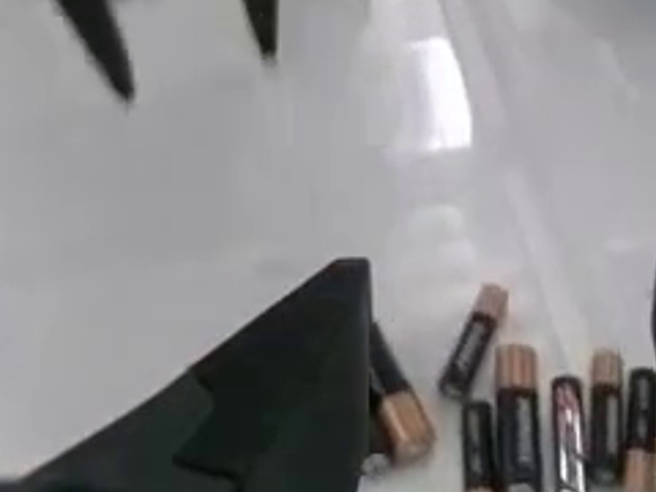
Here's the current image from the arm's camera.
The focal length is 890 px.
Prompt: Distance from the point at <353, 58> to the point at <564, 479>?
(A) 415 mm
(B) 734 mm
(C) 133 mm
(D) 235 mm
Response: (D)

Prompt: Distance of the point at <479, 72> from the lens?
(A) 236 mm
(B) 411 mm
Response: (B)

Prompt: Between the point at <498, 466> and the point at <304, 25>, which is nearer the lens?
(A) the point at <498, 466>
(B) the point at <304, 25>
Response: (A)

Prompt: From where the camera stands, is the point at <408, 75> or the point at <564, 479> closer?
(A) the point at <408, 75>
(B) the point at <564, 479>
Response: (B)

